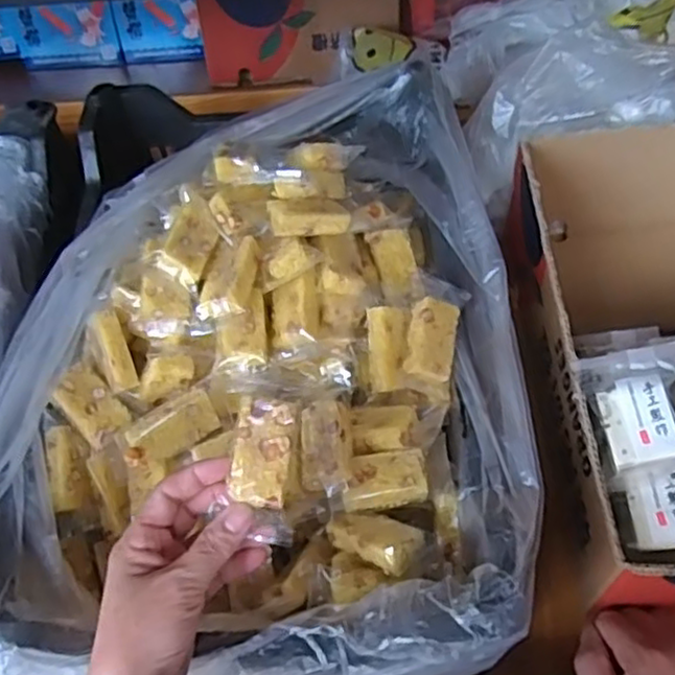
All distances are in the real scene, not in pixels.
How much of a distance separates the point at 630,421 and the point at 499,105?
340 mm

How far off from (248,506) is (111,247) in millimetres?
275

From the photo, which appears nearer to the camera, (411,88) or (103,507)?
(103,507)

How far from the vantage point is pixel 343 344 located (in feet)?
1.84

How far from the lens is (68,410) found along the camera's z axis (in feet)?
1.72

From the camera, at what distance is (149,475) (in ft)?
1.72

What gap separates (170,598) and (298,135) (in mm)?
441

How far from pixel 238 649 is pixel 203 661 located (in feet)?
0.07

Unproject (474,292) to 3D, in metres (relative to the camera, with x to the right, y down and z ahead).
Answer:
(0.111, -0.037, 0.562)

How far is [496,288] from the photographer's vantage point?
0.54 meters

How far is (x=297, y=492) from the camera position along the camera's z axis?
20.57 inches

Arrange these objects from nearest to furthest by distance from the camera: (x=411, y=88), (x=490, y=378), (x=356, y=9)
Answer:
(x=490, y=378) < (x=411, y=88) < (x=356, y=9)

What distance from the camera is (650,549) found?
47.0cm

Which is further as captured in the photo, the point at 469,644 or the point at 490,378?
the point at 490,378

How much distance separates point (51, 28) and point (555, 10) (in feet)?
2.66

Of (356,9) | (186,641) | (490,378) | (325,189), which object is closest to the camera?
(186,641)

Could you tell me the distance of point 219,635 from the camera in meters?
0.44

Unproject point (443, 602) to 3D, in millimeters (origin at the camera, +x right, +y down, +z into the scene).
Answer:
(61, 153, 401)

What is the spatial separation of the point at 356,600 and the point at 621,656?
183mm

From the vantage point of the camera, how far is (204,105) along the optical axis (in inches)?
36.09

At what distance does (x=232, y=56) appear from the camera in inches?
40.06

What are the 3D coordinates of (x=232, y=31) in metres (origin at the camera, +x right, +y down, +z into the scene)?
(-0.150, -0.438, 0.996)

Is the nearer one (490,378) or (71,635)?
(71,635)
